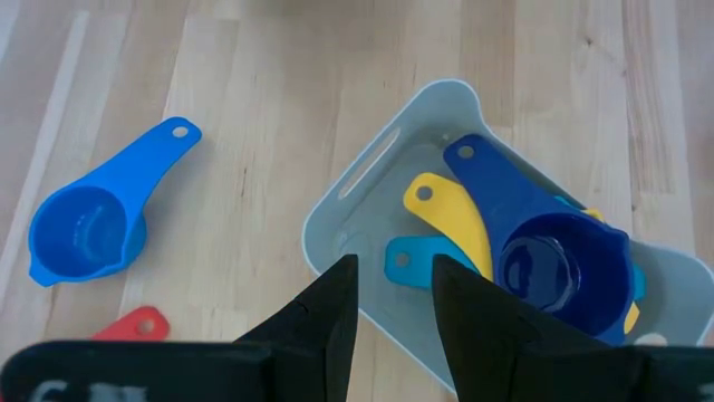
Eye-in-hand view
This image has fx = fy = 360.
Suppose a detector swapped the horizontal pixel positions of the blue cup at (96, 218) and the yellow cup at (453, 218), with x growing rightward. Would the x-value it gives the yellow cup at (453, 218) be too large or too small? too small
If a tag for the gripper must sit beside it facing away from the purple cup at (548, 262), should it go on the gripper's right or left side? left
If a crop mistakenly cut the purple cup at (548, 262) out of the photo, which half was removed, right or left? right
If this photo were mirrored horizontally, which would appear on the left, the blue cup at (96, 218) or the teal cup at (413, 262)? the teal cup
